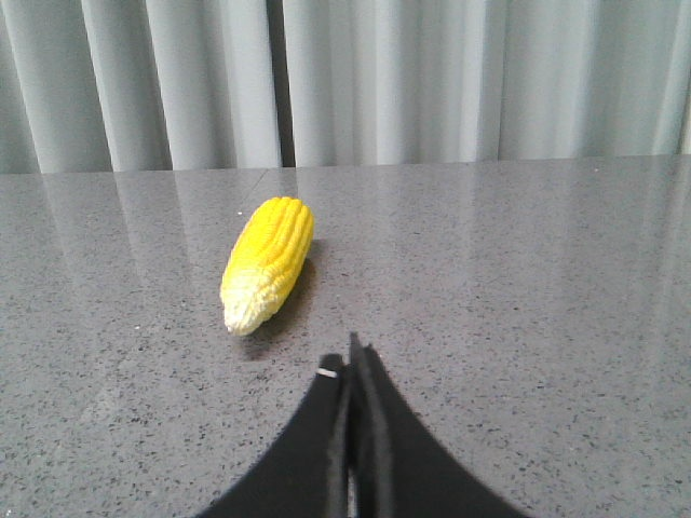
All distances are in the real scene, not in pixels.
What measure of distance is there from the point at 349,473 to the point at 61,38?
78.5 cm

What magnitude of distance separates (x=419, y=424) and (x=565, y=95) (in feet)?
2.312

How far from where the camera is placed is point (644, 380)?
270 millimetres

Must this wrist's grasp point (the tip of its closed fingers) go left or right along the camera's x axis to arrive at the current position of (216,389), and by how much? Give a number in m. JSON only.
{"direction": "left", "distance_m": 0.068}

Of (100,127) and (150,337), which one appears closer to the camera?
(150,337)

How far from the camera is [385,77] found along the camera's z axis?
68.3 cm

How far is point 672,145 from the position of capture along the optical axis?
71.3cm

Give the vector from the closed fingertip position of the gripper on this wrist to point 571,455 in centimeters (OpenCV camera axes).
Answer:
(9.3, 5.6, 10.8)

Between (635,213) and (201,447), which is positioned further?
(635,213)

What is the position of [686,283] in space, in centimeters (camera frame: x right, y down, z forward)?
(23.5, 2.5, 36.6)

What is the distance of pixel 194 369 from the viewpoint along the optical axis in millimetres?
295

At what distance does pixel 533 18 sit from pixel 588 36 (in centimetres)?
6.9

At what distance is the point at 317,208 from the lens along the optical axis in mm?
562

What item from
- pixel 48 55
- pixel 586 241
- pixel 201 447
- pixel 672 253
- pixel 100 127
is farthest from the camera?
pixel 100 127

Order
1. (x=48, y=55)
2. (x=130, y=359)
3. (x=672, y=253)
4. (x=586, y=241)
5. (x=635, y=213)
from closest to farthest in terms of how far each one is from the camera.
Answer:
(x=130, y=359) < (x=672, y=253) < (x=586, y=241) < (x=635, y=213) < (x=48, y=55)

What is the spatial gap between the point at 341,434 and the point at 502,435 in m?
0.180

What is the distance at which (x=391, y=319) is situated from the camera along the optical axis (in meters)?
0.336

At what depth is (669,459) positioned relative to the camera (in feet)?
0.724

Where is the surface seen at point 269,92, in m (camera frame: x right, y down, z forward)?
(-0.097, -0.206, 0.713)

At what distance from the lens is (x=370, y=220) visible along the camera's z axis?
20.33 inches

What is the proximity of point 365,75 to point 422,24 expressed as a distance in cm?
9.3

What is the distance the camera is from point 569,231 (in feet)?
1.536

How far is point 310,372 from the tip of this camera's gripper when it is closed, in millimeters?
176

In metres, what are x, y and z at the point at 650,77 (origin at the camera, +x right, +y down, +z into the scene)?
(0.393, -0.216, 0.683)

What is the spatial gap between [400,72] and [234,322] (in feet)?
1.606

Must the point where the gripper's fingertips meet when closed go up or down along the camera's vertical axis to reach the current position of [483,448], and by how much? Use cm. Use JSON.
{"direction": "down", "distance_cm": 5.5}

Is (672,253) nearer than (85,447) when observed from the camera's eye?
No
